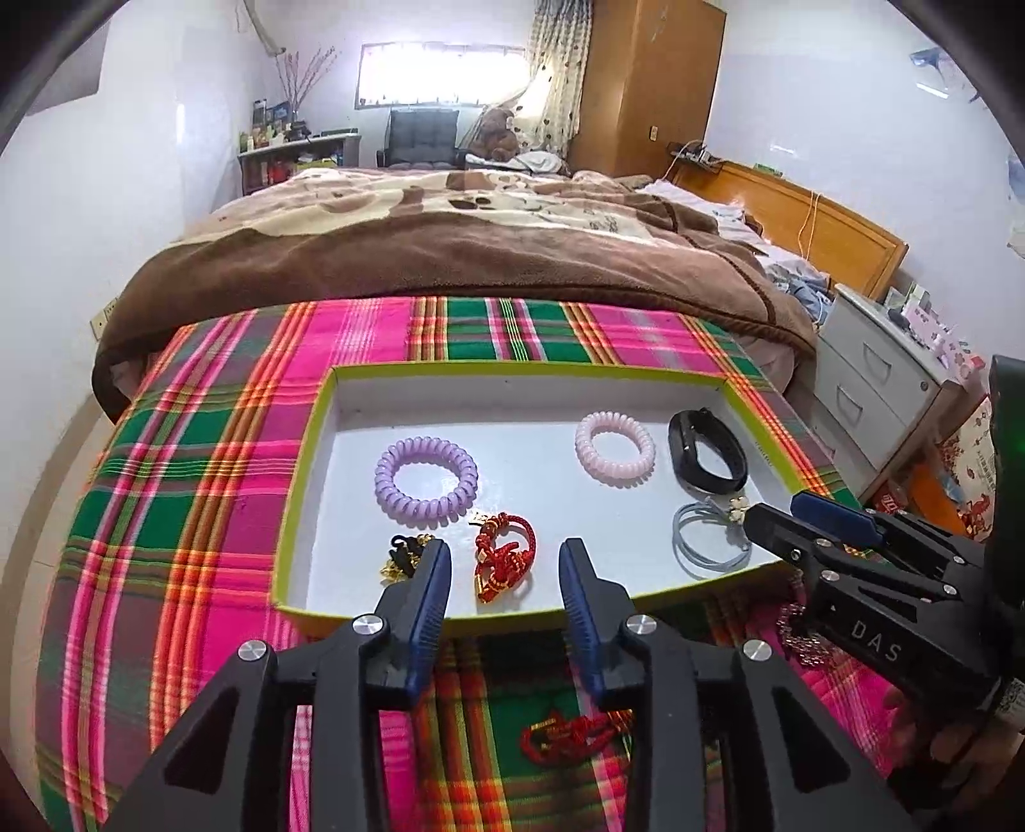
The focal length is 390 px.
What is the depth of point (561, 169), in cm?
211.0
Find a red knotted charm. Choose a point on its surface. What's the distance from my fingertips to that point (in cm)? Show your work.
Where the fingertips would meet: at (507, 550), depth ~ 13.1 cm
Red knotted charm: at (503, 567), depth ~ 16.8 cm
Forward = object depth - fingertip depth = 16.8 - 13.1 = 3.7 cm
Right of the fingertips ~ -0.2 cm
Down from the fingertips ~ 1.8 cm
Distance = sqrt(forward**2 + right**2 + down**2) = sqrt(3.7**2 + (-0.2)**2 + 1.8**2) = 4.1 cm
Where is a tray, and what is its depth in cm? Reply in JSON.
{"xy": [510, 414], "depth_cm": 24.8}
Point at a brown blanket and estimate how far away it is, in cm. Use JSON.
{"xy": [321, 235], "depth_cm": 59.3}
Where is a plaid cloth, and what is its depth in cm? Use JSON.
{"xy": [193, 484], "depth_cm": 17.9}
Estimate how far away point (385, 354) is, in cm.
28.6
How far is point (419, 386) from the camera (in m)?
0.233
